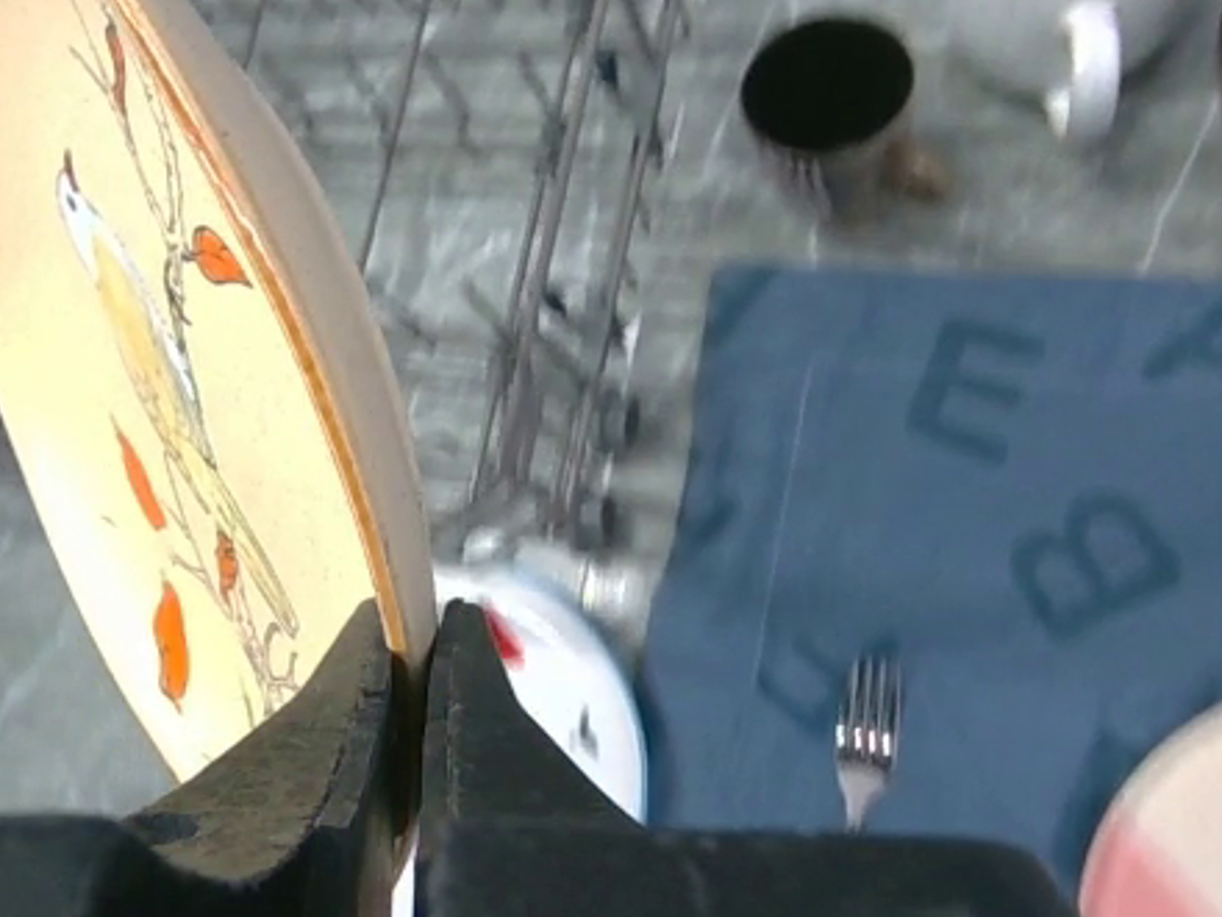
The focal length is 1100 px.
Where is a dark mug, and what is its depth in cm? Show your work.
Location: (829, 87)
Edge pixels: (809, 21), (865, 216)
Span in the image = √((865 − 809)² + (216 − 21)²) = 203 px
Physical span ≈ 8.5 cm
Depth = focal length × physical span / span in the image = 1100 × 8.5 / 203 = 46.1 cm
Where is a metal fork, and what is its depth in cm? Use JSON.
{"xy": [870, 709], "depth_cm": 44.9}
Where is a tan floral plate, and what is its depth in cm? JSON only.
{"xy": [154, 279], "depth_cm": 19.5}
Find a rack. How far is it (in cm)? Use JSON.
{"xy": [456, 9], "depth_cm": 61.7}
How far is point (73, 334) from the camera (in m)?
0.236
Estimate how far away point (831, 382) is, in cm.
48.7
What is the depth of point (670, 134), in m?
0.549
